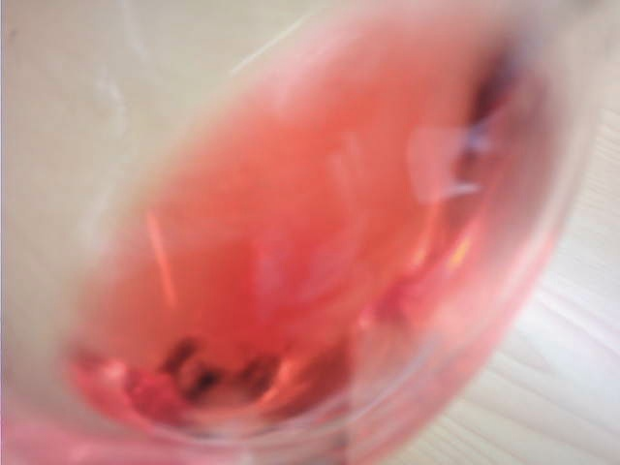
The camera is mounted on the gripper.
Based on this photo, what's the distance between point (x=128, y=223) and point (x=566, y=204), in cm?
26.7 centimetres

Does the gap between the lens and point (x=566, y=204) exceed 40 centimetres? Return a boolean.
False

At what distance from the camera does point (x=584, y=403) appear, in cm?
19.1 centimetres

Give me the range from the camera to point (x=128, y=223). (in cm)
29.3 centimetres

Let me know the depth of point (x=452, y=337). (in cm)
22.0 centimetres

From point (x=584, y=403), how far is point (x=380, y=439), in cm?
9.0 centimetres

